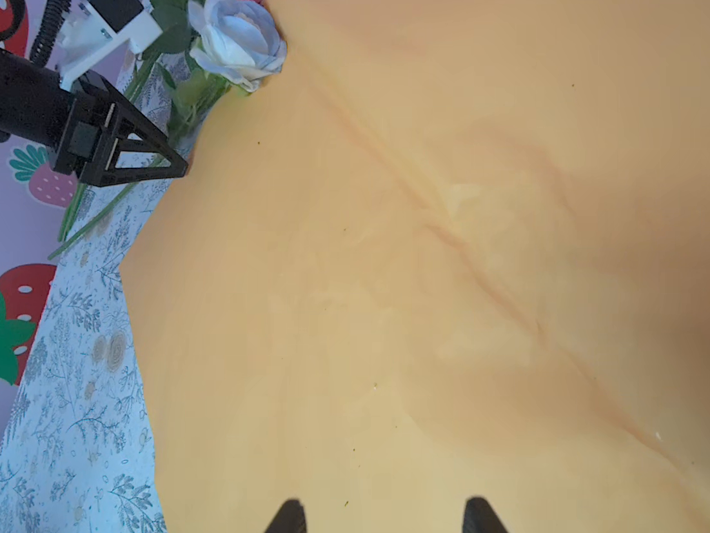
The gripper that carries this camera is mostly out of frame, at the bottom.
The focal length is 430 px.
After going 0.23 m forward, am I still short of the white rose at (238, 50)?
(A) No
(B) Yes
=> (B)
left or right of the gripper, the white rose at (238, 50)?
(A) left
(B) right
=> (A)
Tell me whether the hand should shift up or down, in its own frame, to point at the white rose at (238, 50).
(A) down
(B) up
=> (B)
